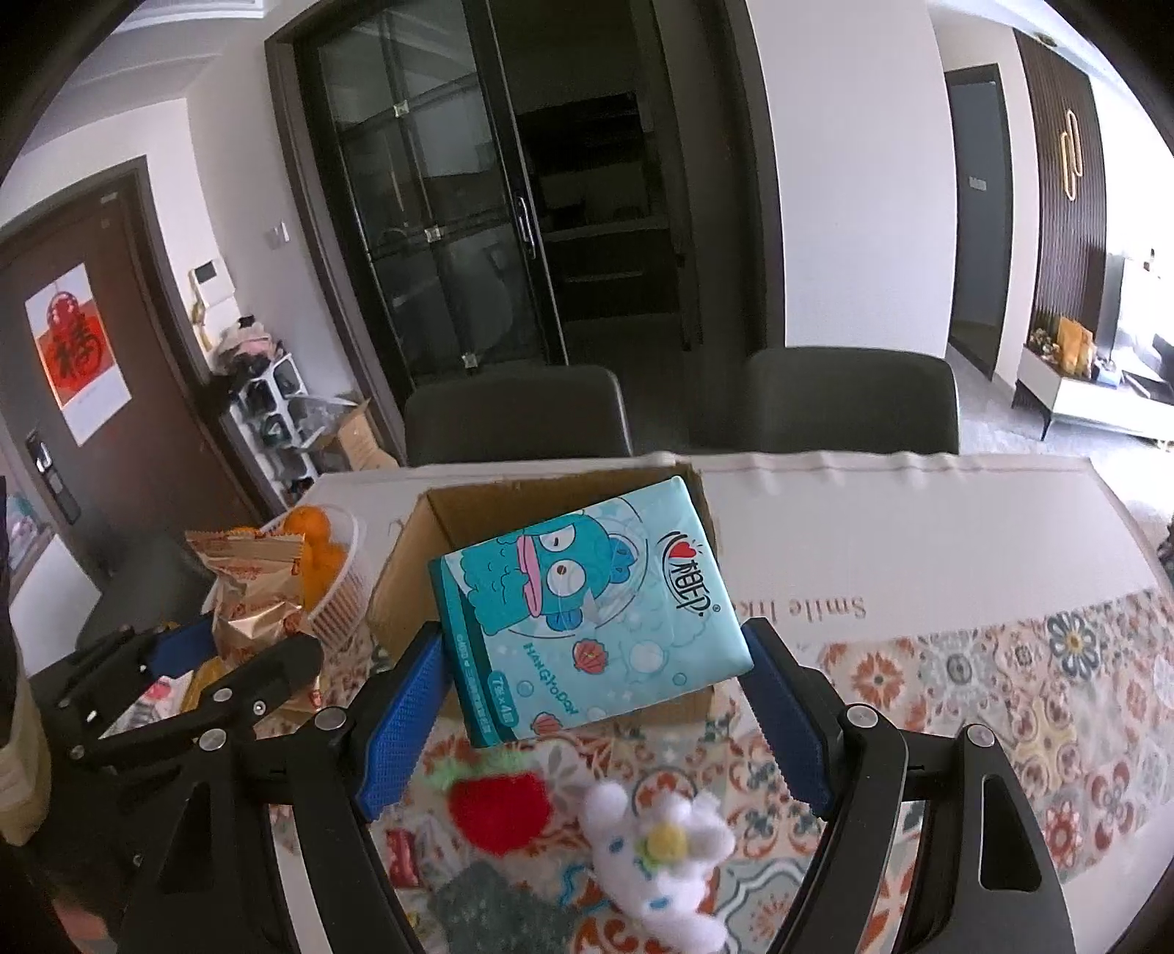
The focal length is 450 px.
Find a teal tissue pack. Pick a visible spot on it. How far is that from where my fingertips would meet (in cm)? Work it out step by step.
Where the fingertips would meet: at (597, 630), depth ≈ 12.9 cm
Teal tissue pack: at (587, 594), depth ≈ 10.3 cm
Forward = object depth - fingertip depth = 10.3 - 12.9 = -2.6 cm
Right of the fingertips ≈ -0.3 cm
Down from the fingertips ≈ -1.6 cm
Total distance = √(forward² + right² + down²) = √((-2.6)² + (-0.3)² + (-1.6)²) = 3.1 cm
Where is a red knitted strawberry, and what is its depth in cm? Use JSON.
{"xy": [500, 803], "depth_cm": 25.2}
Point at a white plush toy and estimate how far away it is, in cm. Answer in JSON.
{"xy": [657, 859], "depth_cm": 21.1}
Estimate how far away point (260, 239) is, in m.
1.20
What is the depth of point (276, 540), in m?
0.13
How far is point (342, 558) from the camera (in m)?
0.51
